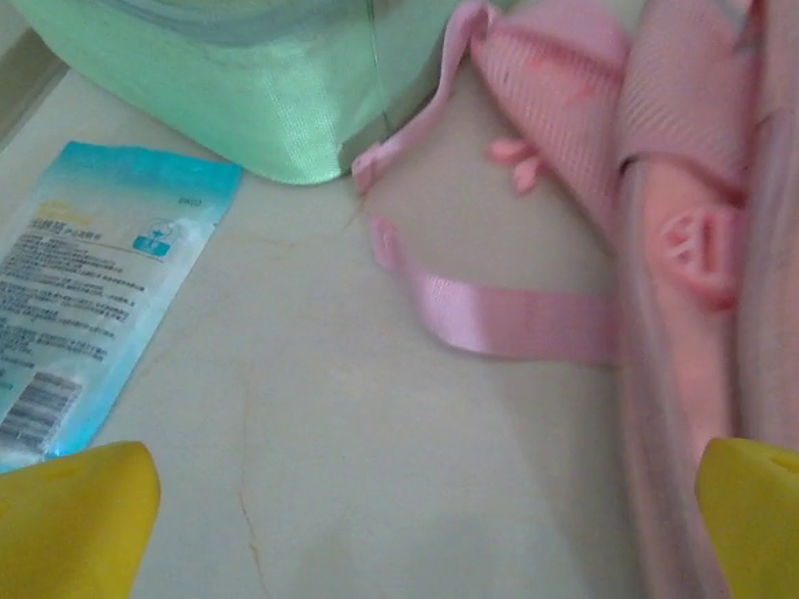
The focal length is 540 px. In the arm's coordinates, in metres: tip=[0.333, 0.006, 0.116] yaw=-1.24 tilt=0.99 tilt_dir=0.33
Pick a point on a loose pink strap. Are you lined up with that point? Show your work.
Loose pink strap: pixel (513, 318)
Spot straight below the gripper: (432, 520)
Error right in the image ~ 0.033 m
Error up in the image ~ 0.070 m
Image right, in the arm's axes = (cos(yaw), sin(yaw)) = (cos(-1.24), sin(-1.24)) = (0.325, -0.946)
Image up, in the arm's axes = (-sin(yaw), cos(yaw)) = (0.946, 0.325)
Move = error right * image right + error up * image up = 0.033 * (0.325, -0.946) + 0.070 * (0.946, 0.325) = (0.077, -0.008) m
Goal = tip + move = (0.333, 0.006) + (0.077, -0.008) = (0.410, -0.002) m
Distance to move = sqrt(0.077**2 + (-0.008)**2) = 0.077 m
Lined up (within 0.02 m)? 0.077 >= 0.02, so no
